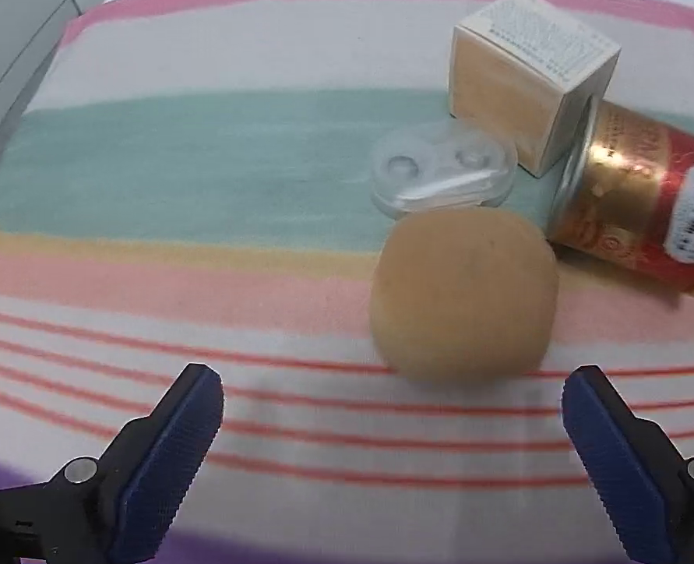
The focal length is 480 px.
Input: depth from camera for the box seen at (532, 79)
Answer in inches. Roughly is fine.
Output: 6 inches
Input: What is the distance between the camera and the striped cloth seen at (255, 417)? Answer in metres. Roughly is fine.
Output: 0.15 metres
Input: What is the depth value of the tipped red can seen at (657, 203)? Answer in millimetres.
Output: 118 millimetres
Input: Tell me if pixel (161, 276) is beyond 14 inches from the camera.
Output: nope
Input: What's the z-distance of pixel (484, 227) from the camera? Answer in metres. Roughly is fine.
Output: 0.15 metres
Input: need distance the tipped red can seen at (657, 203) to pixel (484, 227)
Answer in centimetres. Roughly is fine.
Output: 6 centimetres
